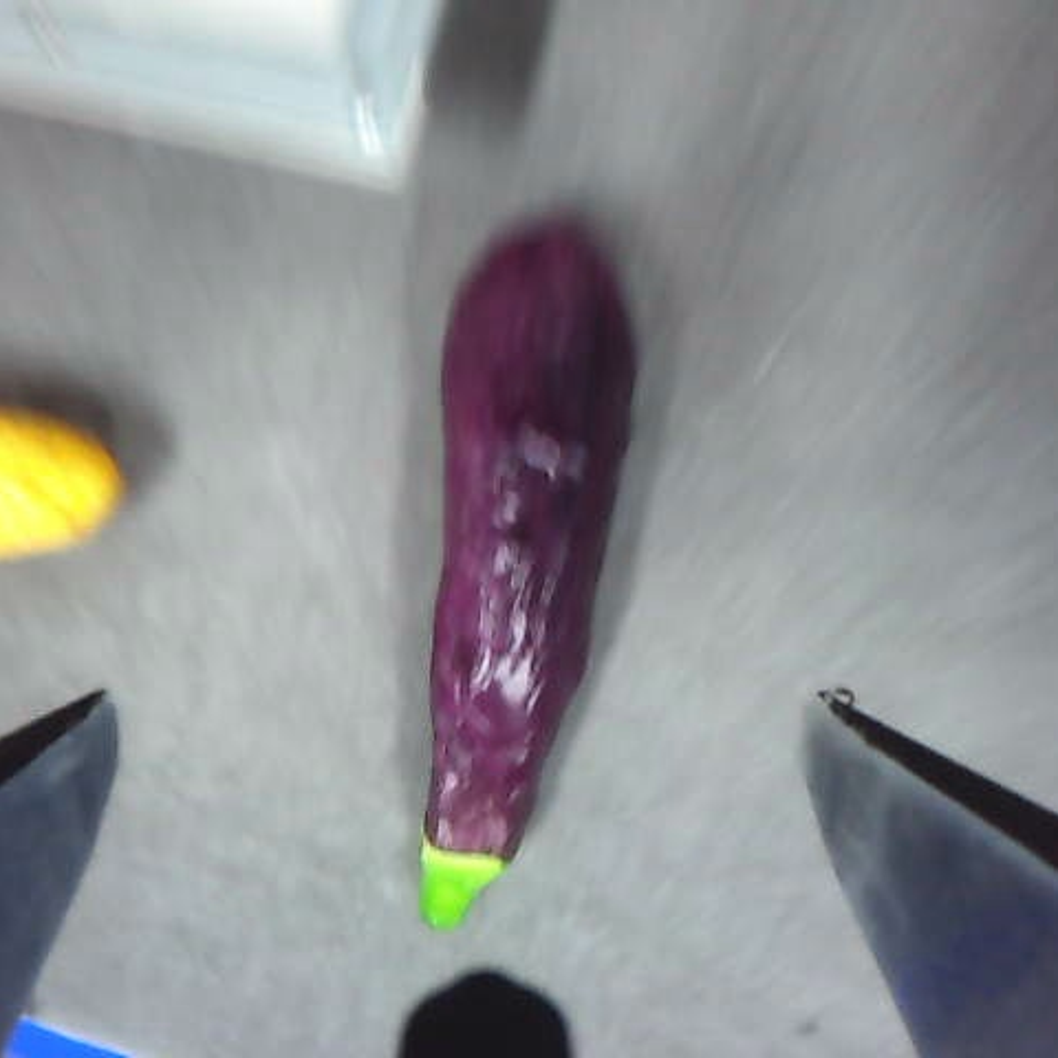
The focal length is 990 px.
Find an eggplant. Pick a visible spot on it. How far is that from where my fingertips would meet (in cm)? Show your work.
Where the fingertips would meet: pixel (470, 717), depth ≈ 13.4 cm
Eggplant: pixel (538, 351), depth ≈ 21.6 cm
Ahead = object depth − fingertip depth = 21.6 − 13.4 = 8.2 cm
Right of the fingertips ≈ 1.5 cm
Down from the fingertips ≈ -6.4 cm
Distance = √(ahead² + right² + down²) = √(8.2² + 1.5² + (-6.4)²) = 10.5 cm
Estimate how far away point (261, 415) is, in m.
0.266
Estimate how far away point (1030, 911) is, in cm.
9.1
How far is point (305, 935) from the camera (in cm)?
27.3
